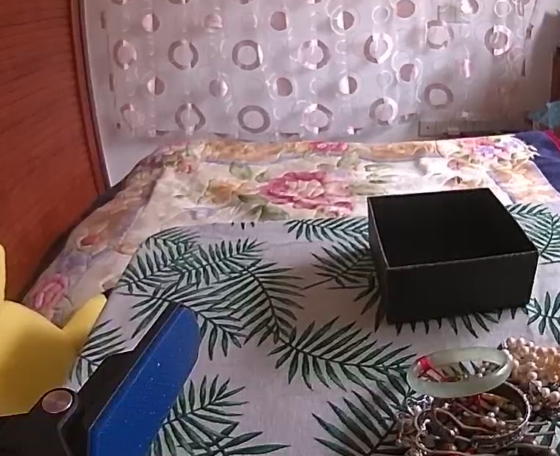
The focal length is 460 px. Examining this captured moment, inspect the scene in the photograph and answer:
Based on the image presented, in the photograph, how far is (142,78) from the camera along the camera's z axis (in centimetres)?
217.2

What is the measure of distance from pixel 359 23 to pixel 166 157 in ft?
3.832

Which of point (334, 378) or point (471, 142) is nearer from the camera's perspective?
point (334, 378)

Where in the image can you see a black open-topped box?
[448, 253]

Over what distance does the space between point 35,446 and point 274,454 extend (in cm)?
23.0

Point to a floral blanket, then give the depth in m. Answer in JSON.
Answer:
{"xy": [309, 176], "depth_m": 1.386}

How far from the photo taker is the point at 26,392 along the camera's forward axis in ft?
1.717

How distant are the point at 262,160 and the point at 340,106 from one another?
0.866 m

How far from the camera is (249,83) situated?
2.161 meters

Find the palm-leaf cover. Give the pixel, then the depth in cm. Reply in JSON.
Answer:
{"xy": [265, 412], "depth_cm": 29.8}

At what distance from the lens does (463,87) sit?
206.6 cm

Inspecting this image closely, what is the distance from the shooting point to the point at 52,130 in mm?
1111

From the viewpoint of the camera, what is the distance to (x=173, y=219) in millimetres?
1125

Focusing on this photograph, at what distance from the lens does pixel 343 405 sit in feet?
0.970

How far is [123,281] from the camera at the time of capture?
457mm

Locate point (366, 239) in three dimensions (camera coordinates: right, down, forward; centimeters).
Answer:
(9.2, 1.3, 48.0)

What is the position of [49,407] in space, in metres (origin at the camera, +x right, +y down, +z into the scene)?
(-0.047, 0.036, 0.077)

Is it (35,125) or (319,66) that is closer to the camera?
(35,125)

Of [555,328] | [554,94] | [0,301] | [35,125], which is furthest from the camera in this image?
[554,94]

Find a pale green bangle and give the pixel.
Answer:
(458, 369)

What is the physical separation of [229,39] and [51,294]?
5.317ft
